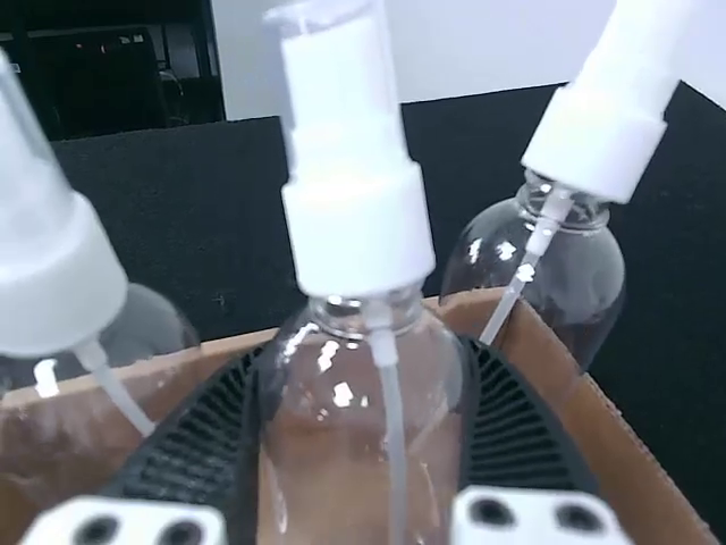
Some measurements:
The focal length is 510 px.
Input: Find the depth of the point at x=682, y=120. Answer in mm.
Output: 353 mm
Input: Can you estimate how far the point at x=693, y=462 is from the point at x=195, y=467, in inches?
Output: 6.9 in
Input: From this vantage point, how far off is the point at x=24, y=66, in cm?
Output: 112.5 cm
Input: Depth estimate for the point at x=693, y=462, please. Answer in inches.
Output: 7.0 in
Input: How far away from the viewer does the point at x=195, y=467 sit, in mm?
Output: 86 mm
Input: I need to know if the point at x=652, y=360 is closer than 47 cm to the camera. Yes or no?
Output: yes
